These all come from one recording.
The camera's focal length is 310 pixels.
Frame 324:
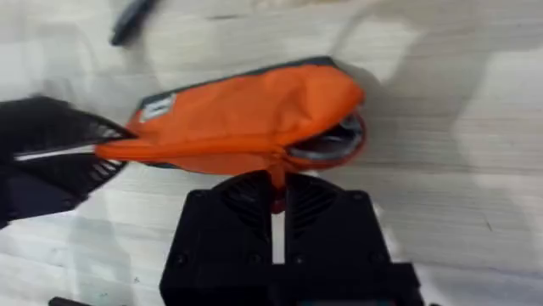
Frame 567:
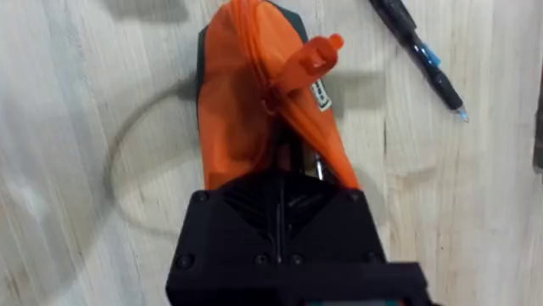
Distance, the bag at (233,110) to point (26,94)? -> ~17.0 cm
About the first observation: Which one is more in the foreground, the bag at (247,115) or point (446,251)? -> The bag at (247,115)
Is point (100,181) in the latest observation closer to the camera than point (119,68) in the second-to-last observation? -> Yes
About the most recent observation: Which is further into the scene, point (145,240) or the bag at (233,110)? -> Point (145,240)
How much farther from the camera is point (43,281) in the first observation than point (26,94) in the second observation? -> 25.7 cm
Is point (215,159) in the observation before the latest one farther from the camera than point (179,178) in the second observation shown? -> No
